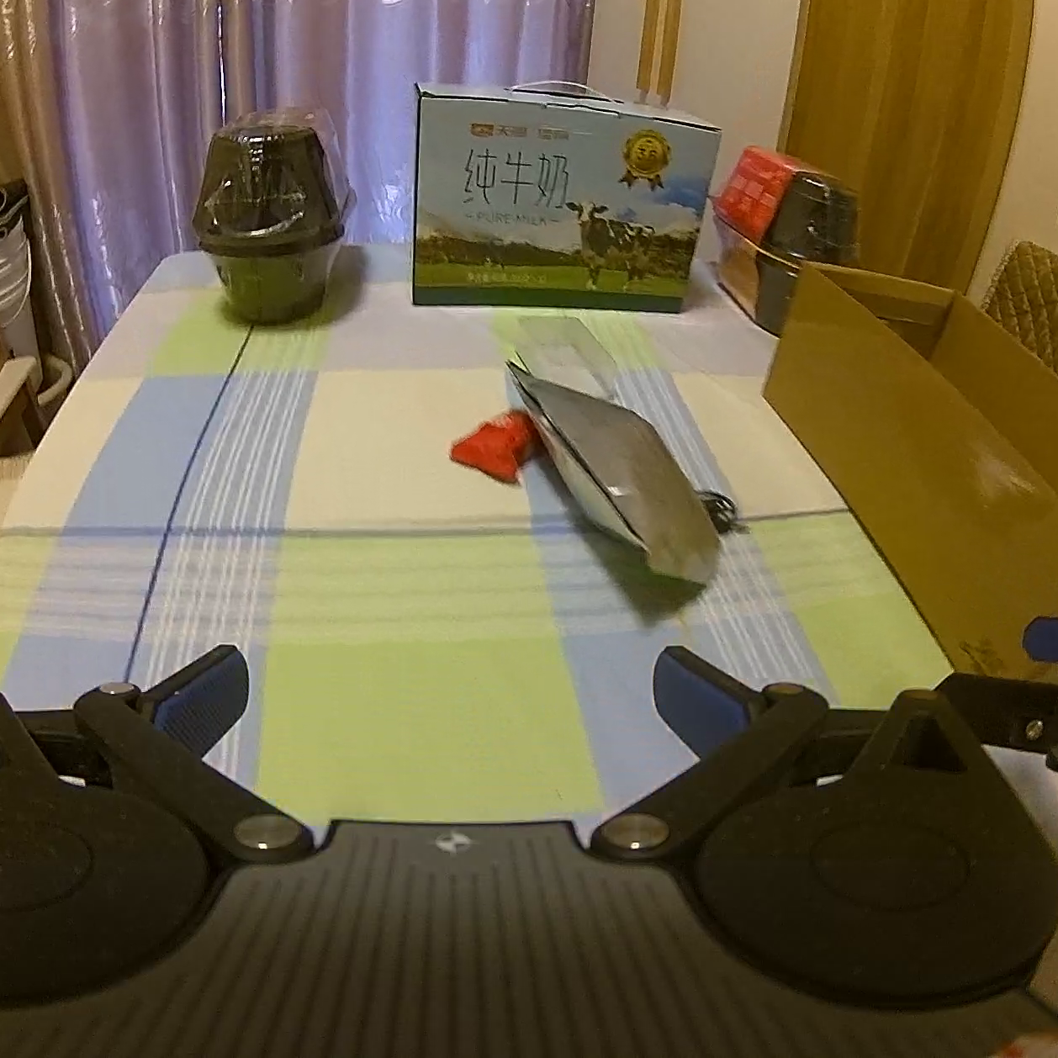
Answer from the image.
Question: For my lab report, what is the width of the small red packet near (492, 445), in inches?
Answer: 1.5in or so.

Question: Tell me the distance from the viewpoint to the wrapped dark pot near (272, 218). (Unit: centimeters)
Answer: It's 44.2cm away.

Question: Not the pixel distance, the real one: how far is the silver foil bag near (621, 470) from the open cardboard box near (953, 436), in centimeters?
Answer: That's roughly 21.1cm.

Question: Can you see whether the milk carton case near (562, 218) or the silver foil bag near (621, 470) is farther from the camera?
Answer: It's the milk carton case.

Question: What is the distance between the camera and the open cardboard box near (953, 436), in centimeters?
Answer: Around 28.3cm.

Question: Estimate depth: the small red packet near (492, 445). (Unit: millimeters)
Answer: I'd estimate 391mm.

